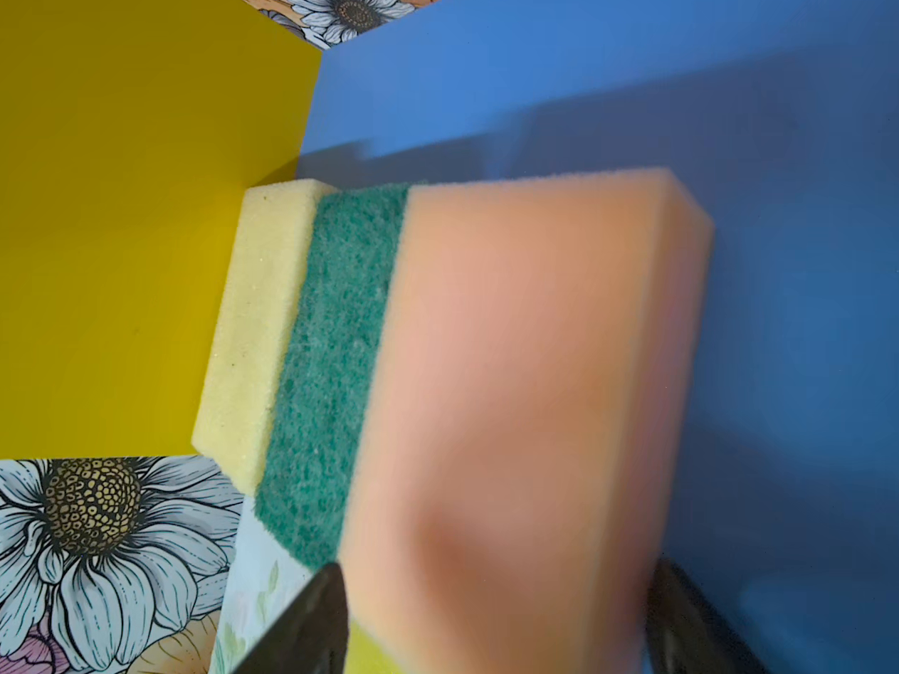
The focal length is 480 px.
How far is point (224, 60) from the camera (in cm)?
21.8
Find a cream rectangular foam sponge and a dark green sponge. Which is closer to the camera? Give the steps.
Cream rectangular foam sponge: at (532, 371), depth ≈ 9.2 cm
Dark green sponge: at (356, 231), depth ≈ 16.2 cm
Comparison: 9.2 < 16.2
Answer: cream rectangular foam sponge
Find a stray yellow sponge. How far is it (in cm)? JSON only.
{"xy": [270, 249], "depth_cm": 20.2}
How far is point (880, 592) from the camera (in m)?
0.076
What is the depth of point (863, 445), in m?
0.080
